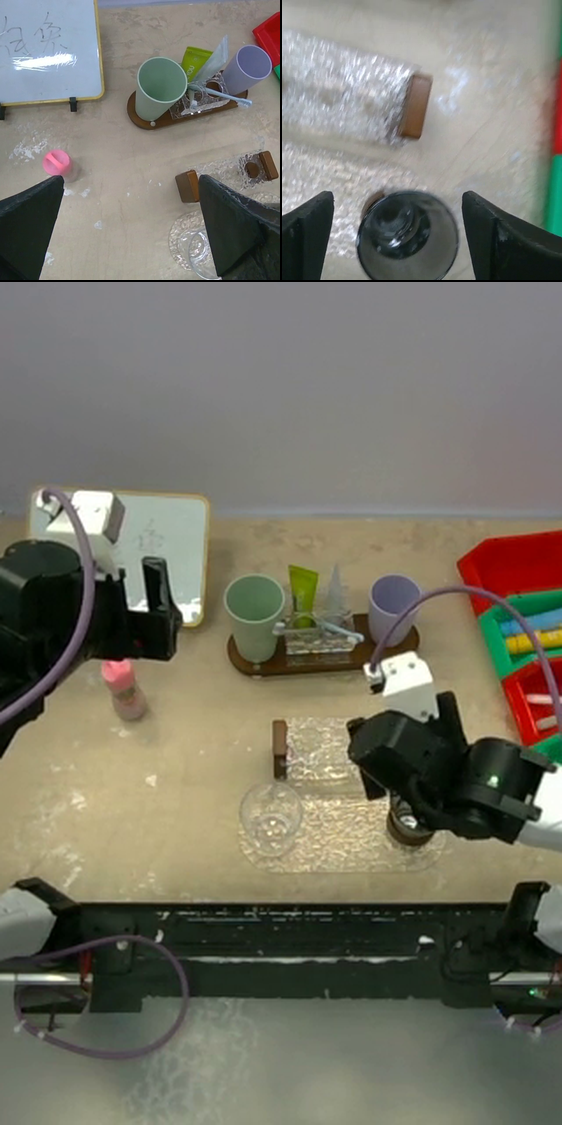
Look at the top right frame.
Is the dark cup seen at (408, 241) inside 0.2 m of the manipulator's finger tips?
yes
